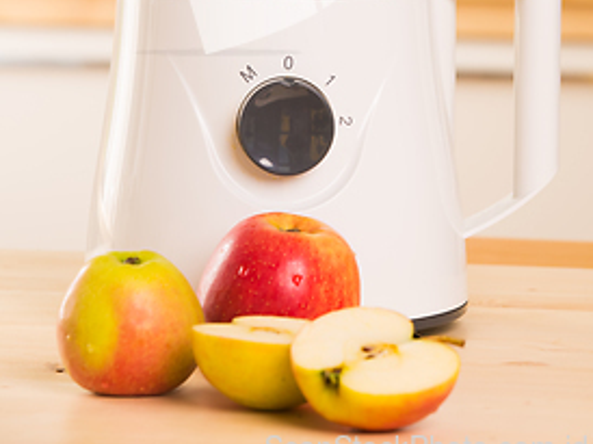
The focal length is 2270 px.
ok so the halved apple at pixel column 371, row 369 and pixel column 7, row 302, which one is further away from the camera in this shot
Pixel column 7, row 302 is deeper.
How far apart are the halved apple at pixel column 371, row 369 and the whole red apple at pixel column 280, row 269 in real space, point to point? No need to be exact.
Estimated: 7 cm.
depth check: pixel column 29, row 37 vs the whole red apple at pixel column 280, row 269, which is farther
Farther: pixel column 29, row 37
